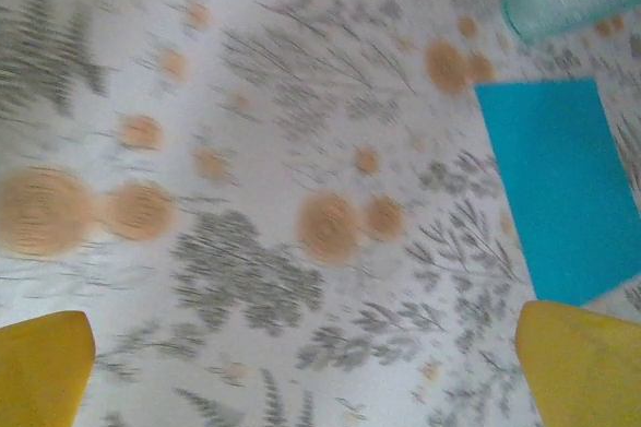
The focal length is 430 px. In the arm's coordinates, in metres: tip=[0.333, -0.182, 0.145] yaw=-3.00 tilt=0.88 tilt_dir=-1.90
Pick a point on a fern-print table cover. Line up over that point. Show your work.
Fern-print table cover: at (299, 50)
Going straight down, the gripper lands at: (172, 316)
Gap right in the picture ≈ 0.066 m
Gap up in the picture ≈ 0.159 m
Picture right, in the arm's axes = (cos(yaw), sin(yaw)) = (cos(-3.00), sin(-3.00)) = (-0.990, -0.141)
Picture up, in the arm's axes = (-sin(yaw), cos(yaw)) = (0.141, -0.990)
Move = gap right × picture right + gap up × picture up = 0.066 × (-0.990, -0.141) + 0.159 × (0.141, -0.990) = (-0.043, -0.167) m
Target = tip + move = (0.333, -0.182) + (-0.043, -0.167) = (0.290, -0.349) m
Length of the move = √((-0.043)² + (-0.167)²) = 0.172 m
Already lined up (within 0.02 m)? 0.172 ≥ 0.02, so no
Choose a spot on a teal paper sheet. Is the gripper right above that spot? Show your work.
Teal paper sheet: at (565, 178)
Going straight down, the gripper lands at: (172, 316)
Gap right in the picture ≈ 0.336 m
Gap up in the picture ≈ 0.110 m
Picture right, in the arm's axes = (cos(yaw), sin(yaw)) = (cos(-3.00), sin(-3.00)) = (-0.990, -0.141)
Picture up, in the arm's axes = (-sin(yaw), cos(yaw)) = (0.141, -0.990)
Move = gap right × picture right + gap up × picture up = 0.336 × (-0.990, -0.141) + 0.110 × (0.141, -0.990) = (-0.317, -0.156) m
Target = tip + move = (0.333, -0.182) + (-0.317, -0.156) = (0.016, -0.338) m
Length of the move = √((-0.317)² + (-0.156)²) = 0.353 m
Lined up (within 0.02 m)? 0.353 ≥ 0.02, so no
